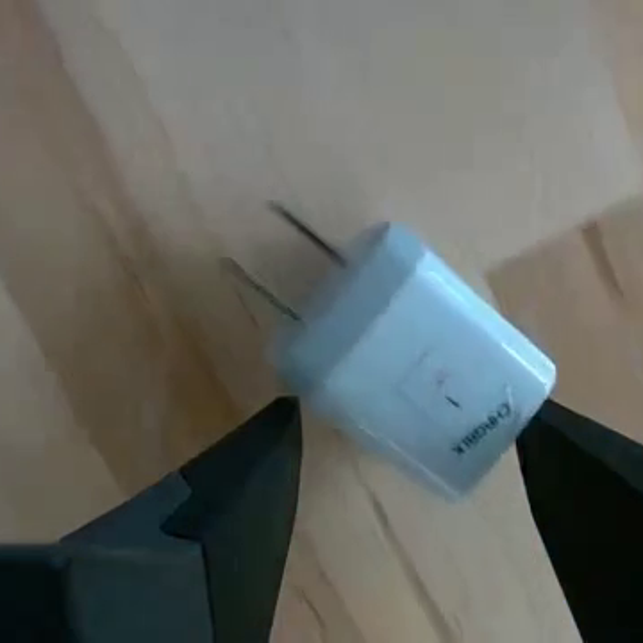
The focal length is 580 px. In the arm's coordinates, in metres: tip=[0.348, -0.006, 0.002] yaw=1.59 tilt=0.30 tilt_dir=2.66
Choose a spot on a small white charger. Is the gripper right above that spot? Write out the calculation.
Small white charger: at (411, 379)
Spot straight below the gripper: (416, 421)
Error right in the image ~ -0.006 m
Error up in the image ~ 0.012 m
Image right, in the arm's axes = (cos(yaw), sin(yaw)) = (cos(1.59), sin(1.59)) = (-0.019, 1.000)
Image up, in the arm's axes = (-sin(yaw), cos(yaw)) = (-1.000, -0.019)
Move = error right * image right + error up * image up = -0.006 * (-0.019, 1.000) + 0.012 * (-1.000, -0.019) = (-0.012, -0.006) m
Target = tip + move = (0.348, -0.006) + (-0.012, -0.006) = (0.336, -0.012) m
Distance to move = sqrt((-0.012)**2 + (-0.006)**2) = 0.013 m
Lined up (within 0.02 m)? 0.013 < 0.02, so yes
